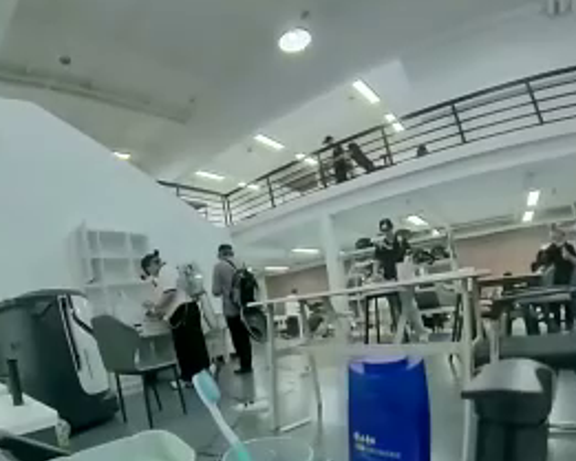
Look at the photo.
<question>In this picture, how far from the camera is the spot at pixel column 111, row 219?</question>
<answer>Around 346.3 cm.</answer>
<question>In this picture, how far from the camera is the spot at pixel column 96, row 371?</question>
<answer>Around 191.1 cm.</answer>
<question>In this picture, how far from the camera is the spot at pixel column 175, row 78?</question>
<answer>Around 626.6 cm.</answer>
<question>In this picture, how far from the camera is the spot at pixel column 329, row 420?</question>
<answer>Around 174.7 cm.</answer>
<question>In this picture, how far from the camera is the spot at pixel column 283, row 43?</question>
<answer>Around 523.9 cm.</answer>
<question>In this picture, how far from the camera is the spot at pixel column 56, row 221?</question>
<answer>Around 283.0 cm.</answer>
